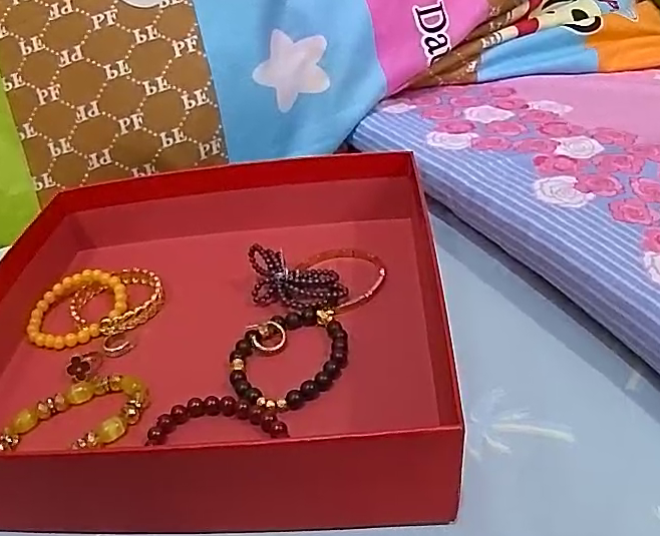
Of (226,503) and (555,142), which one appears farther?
(555,142)

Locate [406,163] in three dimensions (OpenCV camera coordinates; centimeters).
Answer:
(4.7, -6.6, 38.7)

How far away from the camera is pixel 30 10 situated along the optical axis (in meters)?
0.37

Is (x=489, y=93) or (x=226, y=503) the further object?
(x=489, y=93)

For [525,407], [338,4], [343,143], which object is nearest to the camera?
[525,407]

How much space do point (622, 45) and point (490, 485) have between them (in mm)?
537

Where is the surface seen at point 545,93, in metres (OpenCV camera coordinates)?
(0.179, -0.157, 0.501)

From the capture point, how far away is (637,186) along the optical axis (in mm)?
342

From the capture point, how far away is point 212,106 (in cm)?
42.6

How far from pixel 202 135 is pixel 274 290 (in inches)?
6.09

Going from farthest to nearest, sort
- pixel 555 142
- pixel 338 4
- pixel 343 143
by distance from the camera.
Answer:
pixel 343 143 → pixel 338 4 → pixel 555 142

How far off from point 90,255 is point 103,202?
0.04m

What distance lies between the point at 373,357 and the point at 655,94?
1.314 feet

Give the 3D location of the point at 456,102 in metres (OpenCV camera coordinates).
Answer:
(0.100, -0.139, 0.494)

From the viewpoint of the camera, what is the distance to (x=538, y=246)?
31.0 centimetres

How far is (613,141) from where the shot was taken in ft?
1.31

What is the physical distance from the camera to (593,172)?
35.8 centimetres

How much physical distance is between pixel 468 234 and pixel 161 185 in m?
0.20

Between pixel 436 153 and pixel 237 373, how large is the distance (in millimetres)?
206

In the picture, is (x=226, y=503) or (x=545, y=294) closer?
(x=226, y=503)

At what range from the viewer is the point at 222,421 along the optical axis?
265mm

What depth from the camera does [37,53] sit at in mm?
380

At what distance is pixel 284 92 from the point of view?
0.45 meters
